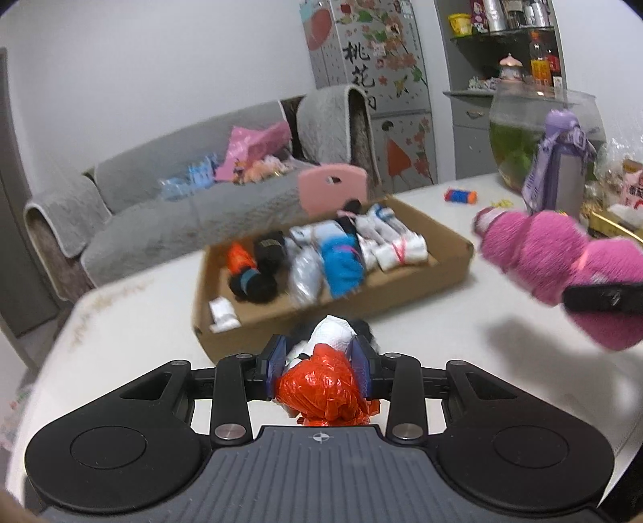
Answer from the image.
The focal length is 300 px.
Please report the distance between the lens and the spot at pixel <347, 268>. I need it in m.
It's 0.33 m away.

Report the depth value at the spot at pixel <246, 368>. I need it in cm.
About 10 cm.

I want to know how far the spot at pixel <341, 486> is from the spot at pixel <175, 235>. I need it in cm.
Close to 122 cm.

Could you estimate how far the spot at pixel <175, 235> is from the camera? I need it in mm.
Its depth is about 1097 mm.

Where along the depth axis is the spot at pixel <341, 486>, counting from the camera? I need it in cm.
It's 5 cm away.

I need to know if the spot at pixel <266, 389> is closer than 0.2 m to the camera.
Yes.

